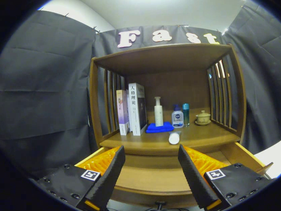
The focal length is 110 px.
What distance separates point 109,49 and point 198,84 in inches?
42.83

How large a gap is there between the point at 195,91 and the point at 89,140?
98.4cm

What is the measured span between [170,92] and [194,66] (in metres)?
0.220

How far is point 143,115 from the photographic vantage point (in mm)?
571

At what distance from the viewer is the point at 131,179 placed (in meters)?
0.297

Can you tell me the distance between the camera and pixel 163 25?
1106 millimetres

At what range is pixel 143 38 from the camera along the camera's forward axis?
3.625 ft

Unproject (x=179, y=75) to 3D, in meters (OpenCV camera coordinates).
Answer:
(0.226, -0.203, 0.594)

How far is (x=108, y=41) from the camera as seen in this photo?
3.637 ft

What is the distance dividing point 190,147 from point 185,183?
13.8 cm

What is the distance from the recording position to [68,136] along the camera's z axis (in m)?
0.752

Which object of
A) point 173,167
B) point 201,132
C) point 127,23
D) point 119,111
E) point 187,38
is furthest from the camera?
point 127,23

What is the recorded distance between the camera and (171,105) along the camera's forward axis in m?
0.614

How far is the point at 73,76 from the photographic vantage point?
2.891ft

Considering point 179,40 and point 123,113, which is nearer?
point 123,113

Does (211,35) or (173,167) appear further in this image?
(211,35)

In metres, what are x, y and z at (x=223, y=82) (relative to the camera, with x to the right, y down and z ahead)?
(0.362, -0.118, 0.376)
